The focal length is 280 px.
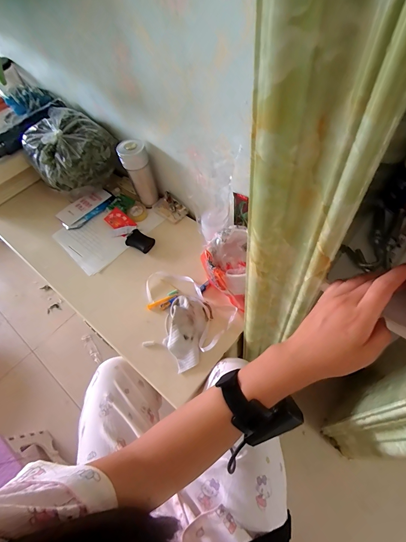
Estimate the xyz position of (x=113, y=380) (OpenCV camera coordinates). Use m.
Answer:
(-0.196, 0.242, 0.620)

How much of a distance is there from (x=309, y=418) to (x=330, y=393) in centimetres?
9.4

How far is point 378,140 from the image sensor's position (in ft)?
0.578

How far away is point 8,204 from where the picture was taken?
95.4 cm

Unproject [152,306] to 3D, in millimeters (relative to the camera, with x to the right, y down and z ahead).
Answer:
(-120, 87, 681)

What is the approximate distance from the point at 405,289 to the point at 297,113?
21.6 cm

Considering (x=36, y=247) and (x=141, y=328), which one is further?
(x=36, y=247)

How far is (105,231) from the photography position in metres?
0.843

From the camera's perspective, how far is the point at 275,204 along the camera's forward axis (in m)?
0.264

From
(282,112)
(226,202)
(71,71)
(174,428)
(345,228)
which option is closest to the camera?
(282,112)

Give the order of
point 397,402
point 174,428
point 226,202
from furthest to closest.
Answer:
point 226,202
point 397,402
point 174,428

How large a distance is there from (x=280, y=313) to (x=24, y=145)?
815 millimetres

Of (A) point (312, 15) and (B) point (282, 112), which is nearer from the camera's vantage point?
(A) point (312, 15)

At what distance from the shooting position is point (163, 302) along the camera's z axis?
681mm

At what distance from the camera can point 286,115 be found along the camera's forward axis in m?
0.196

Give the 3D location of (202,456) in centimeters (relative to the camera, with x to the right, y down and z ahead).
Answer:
(0.0, 19.6, 29.0)

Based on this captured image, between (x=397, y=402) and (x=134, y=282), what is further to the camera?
(x=134, y=282)

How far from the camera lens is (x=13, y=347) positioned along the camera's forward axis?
39.78 inches

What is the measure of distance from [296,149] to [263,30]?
0.076 metres

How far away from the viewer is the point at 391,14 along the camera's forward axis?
134 millimetres

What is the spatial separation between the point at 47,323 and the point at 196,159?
2.747 feet

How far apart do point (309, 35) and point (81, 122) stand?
78.5 centimetres

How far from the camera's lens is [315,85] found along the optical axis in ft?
0.580
